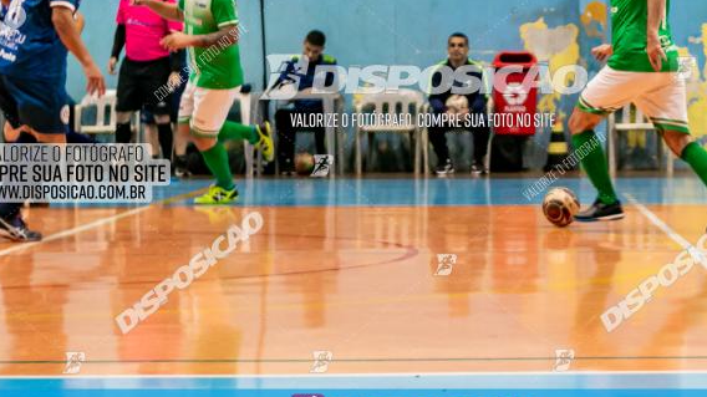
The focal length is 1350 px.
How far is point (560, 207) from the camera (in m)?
9.711
